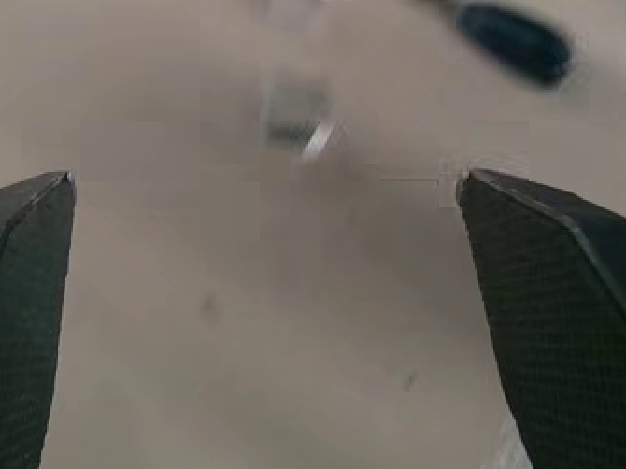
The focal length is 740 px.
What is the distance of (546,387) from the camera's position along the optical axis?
0.085 metres

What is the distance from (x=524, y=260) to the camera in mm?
89

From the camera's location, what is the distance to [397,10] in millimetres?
468

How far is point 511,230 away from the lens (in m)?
0.093

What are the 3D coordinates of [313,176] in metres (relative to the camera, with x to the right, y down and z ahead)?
(0.000, -0.025, 0.319)

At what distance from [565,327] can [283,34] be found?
0.336 m

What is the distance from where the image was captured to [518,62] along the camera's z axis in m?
0.470

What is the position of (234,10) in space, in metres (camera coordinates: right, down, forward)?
(-0.041, -0.121, 0.390)

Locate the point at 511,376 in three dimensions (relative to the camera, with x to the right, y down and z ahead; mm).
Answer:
(23, 16, 95)

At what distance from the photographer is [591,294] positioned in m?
0.075

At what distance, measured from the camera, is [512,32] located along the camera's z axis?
47.0 cm

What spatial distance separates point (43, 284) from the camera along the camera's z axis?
0.083m

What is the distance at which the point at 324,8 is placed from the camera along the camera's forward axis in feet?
1.412

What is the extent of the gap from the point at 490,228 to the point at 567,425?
0.027 m
